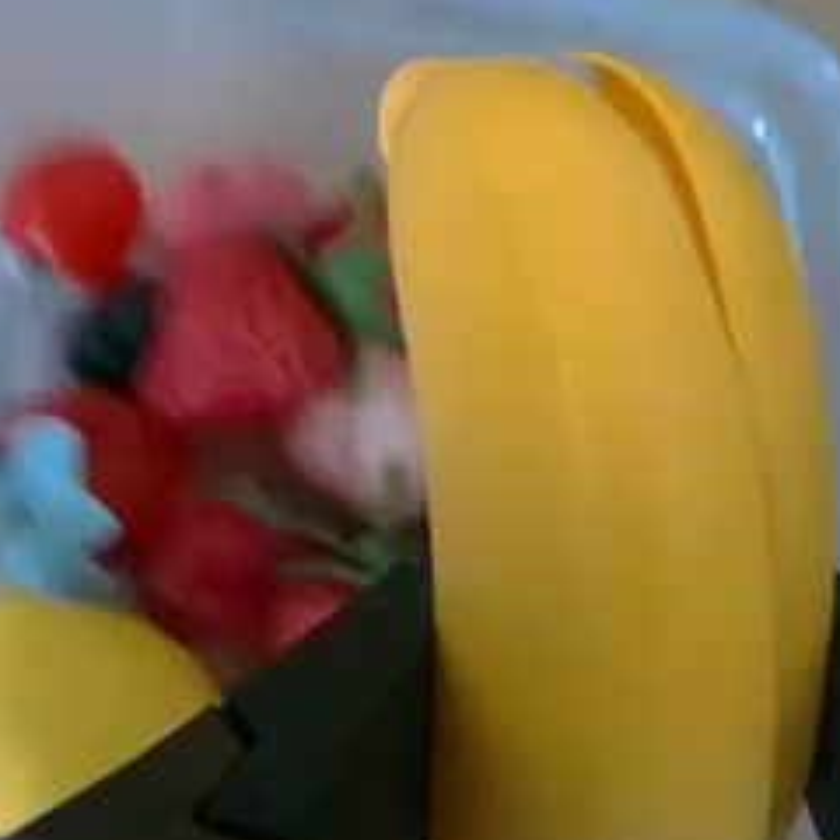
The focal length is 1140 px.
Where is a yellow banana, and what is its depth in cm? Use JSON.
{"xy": [607, 740], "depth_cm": 8.1}
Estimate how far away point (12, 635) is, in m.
0.170
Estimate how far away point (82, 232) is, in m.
0.201
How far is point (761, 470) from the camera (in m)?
0.082
